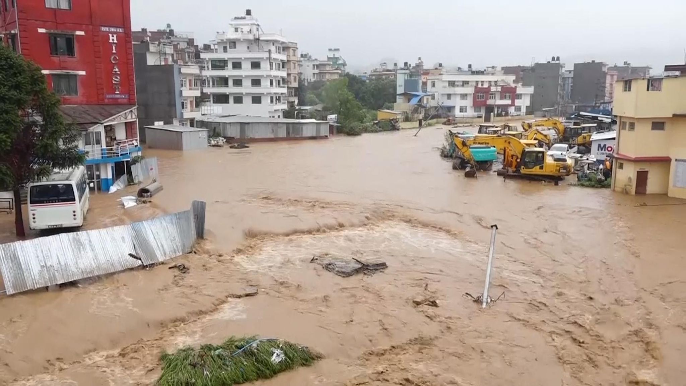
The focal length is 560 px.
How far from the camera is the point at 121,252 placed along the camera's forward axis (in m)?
13.6

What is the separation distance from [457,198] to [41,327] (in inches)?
698

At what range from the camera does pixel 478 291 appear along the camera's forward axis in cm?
1346

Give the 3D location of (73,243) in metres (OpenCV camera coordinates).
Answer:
(-6.10, 1.13, 12.70)

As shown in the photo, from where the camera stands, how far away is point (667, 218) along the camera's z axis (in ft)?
66.5

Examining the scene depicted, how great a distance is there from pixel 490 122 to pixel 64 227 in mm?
63470

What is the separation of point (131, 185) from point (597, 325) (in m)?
20.4

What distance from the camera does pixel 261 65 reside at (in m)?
57.4

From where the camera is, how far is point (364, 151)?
137 ft

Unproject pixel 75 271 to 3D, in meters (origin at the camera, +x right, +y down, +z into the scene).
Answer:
(-6.07, 1.79, 12.73)

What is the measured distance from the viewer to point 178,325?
11.4m

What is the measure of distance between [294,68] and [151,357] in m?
64.0

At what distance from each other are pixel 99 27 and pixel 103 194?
8752 millimetres

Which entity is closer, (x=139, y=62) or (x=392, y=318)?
(x=392, y=318)

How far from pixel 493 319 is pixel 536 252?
19.3ft

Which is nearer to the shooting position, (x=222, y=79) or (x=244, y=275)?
(x=244, y=275)

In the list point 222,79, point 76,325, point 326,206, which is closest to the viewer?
point 76,325

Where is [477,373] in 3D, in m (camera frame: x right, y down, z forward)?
(2.33, 3.12, 9.70)

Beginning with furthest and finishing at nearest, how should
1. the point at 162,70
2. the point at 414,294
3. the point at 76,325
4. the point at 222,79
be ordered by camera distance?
the point at 222,79
the point at 162,70
the point at 414,294
the point at 76,325

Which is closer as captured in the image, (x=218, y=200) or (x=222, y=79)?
(x=218, y=200)

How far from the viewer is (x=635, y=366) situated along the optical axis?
10.1 m

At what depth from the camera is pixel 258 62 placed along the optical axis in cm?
5747

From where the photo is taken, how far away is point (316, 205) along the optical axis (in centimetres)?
2250
